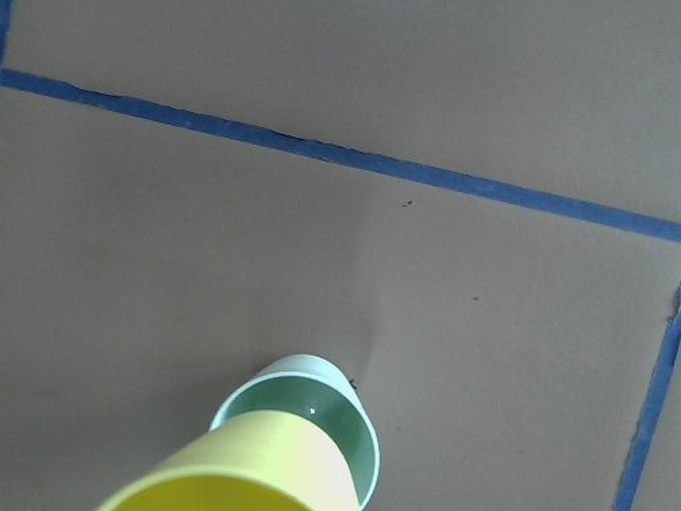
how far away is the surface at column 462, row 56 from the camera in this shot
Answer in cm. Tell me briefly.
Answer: Approximately 34.0 centimetres.
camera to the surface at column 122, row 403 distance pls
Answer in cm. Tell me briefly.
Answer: 35.3 centimetres or so.
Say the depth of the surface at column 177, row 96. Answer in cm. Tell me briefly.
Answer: I'd say 34.1 centimetres.
